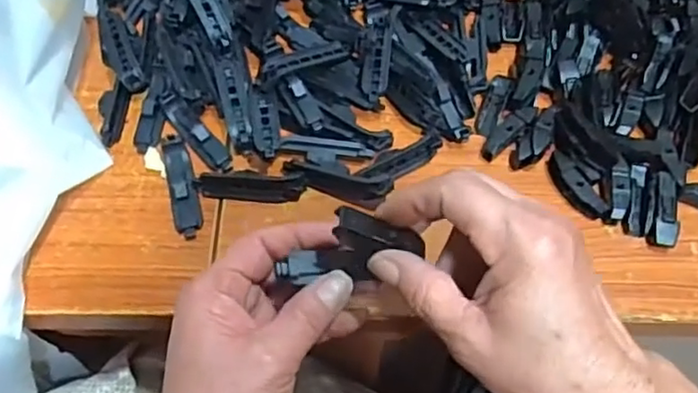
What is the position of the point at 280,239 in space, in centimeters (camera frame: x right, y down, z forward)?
(-3.5, 2.2, 32.6)

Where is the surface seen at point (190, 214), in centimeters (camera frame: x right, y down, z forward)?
(-10.6, 1.2, 42.4)

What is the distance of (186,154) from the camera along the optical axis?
1.453 ft

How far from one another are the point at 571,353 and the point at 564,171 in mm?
212

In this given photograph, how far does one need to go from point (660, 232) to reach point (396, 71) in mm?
208

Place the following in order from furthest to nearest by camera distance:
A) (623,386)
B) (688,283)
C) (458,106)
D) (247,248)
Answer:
1. (458,106)
2. (688,283)
3. (247,248)
4. (623,386)

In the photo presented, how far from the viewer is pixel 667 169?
431mm

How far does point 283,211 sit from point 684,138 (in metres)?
0.285

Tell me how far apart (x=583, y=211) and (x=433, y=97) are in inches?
5.10

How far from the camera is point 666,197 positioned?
0.421 metres

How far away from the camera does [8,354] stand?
0.386m

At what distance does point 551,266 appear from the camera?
25.2 centimetres

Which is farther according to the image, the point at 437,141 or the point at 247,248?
the point at 437,141

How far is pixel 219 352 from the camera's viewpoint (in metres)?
0.288

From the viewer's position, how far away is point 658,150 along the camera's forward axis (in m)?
0.437

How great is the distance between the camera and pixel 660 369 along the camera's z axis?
270 millimetres

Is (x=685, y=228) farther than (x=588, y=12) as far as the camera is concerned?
No

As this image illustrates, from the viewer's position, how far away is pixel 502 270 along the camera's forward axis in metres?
0.258

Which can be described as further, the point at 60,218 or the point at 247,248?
the point at 60,218

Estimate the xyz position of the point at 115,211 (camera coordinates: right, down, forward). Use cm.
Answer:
(-15.8, 1.0, 43.0)

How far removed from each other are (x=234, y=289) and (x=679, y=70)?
1.174 ft

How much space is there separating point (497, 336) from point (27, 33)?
0.327 metres

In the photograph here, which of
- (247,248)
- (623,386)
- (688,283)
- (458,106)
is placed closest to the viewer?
(623,386)
